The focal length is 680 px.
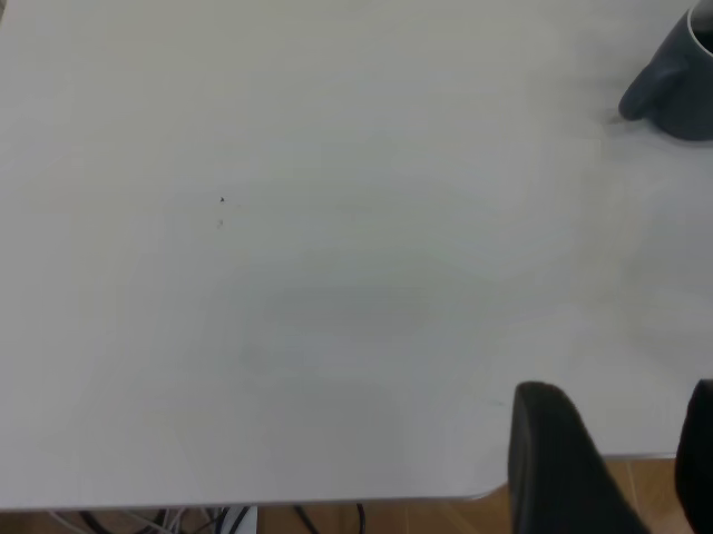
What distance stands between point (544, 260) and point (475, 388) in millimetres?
116

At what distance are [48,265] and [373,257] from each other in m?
0.244

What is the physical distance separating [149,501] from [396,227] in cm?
26.0

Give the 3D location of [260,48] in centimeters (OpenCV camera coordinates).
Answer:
(-9.2, -20.2, 60.9)

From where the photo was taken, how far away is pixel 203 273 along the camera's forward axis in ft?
1.685

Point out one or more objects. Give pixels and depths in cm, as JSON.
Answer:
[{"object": "cup", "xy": [680, 83], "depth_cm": 51.5}]

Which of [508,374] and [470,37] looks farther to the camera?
[470,37]

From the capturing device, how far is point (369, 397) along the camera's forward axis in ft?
1.550

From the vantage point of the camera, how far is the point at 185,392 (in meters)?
0.475

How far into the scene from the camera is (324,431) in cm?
46.3

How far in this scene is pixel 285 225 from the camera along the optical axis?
532 mm

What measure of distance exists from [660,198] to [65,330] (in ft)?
1.511

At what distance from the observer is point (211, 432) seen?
0.463 metres

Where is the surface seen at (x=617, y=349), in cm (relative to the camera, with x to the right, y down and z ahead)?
(18.0, 5.3, 48.7)

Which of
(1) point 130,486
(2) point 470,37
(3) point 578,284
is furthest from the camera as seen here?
(2) point 470,37

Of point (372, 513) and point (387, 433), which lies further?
point (372, 513)

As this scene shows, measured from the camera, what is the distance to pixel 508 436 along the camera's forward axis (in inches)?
18.16

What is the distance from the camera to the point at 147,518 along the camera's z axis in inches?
53.76
